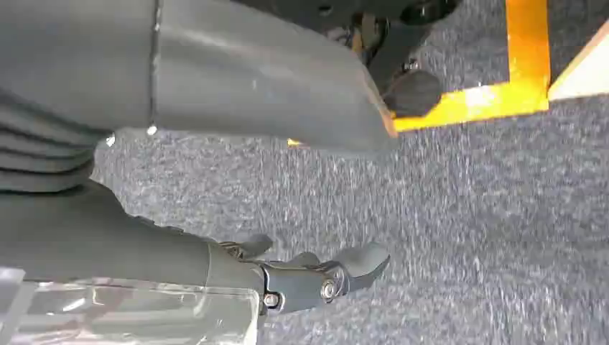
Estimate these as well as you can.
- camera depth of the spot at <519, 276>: 51 centimetres
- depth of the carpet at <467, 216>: 54 centimetres
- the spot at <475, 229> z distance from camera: 53 centimetres
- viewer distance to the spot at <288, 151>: 68 centimetres
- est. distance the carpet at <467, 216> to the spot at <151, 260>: 52 centimetres
